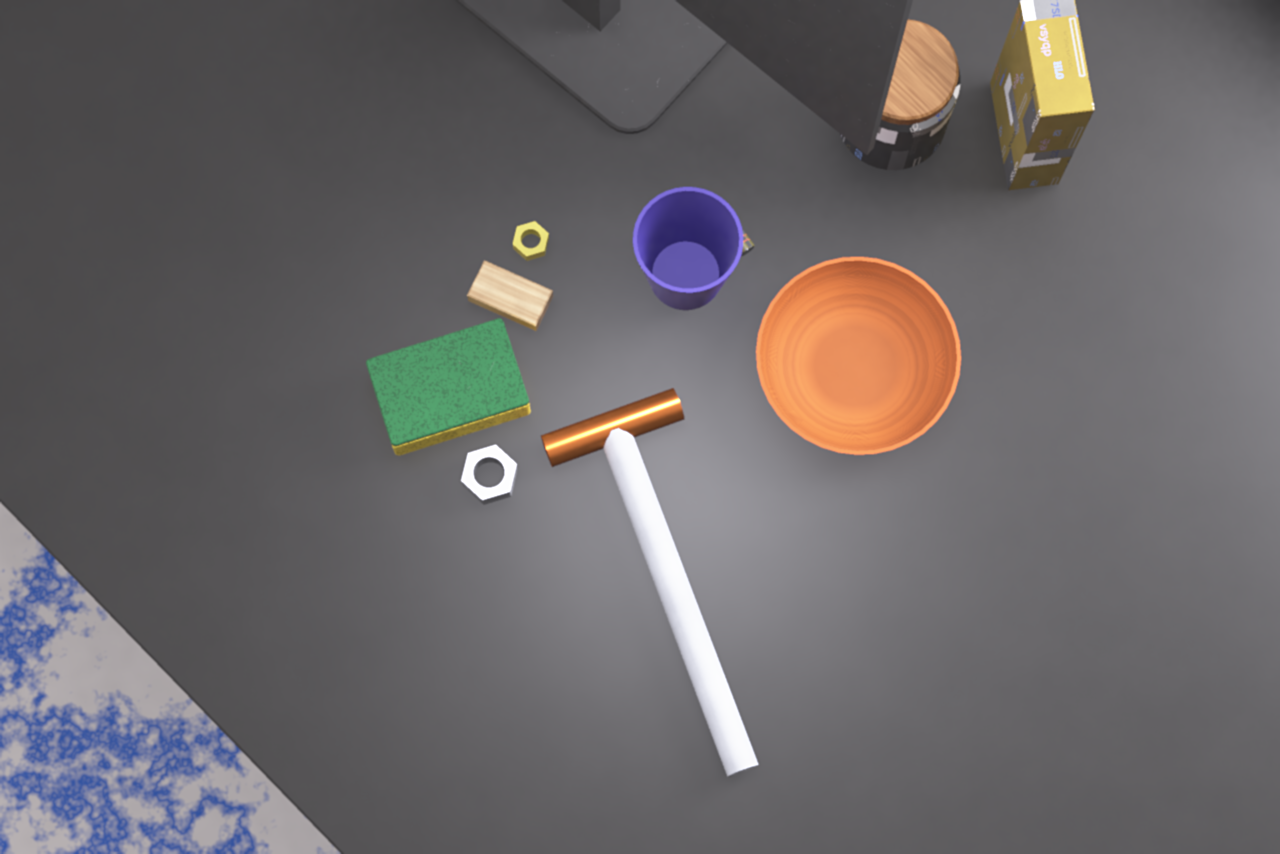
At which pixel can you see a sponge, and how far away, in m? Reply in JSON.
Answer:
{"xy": [448, 387], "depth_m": 2.076}

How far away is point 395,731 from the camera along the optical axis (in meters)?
2.053

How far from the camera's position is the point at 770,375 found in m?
2.096

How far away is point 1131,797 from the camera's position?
2.043m

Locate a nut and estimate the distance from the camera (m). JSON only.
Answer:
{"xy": [532, 251], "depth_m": 2.128}

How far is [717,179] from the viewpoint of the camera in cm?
215.7

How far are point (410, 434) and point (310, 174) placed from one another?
24.3 centimetres

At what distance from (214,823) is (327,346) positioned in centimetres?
101.0

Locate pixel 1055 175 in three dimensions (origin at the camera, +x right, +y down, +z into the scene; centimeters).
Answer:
(33.0, -20.0, 213.3)

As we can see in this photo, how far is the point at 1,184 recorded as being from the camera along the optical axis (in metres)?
2.153

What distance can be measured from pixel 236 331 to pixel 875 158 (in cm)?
52.5

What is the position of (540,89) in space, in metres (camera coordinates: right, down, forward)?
(-0.081, -0.273, 2.174)

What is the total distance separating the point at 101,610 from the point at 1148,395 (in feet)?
4.514

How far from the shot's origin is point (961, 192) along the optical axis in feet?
7.071

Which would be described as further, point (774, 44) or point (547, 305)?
point (547, 305)

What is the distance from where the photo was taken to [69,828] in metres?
2.969

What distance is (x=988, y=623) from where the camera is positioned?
2.074 metres
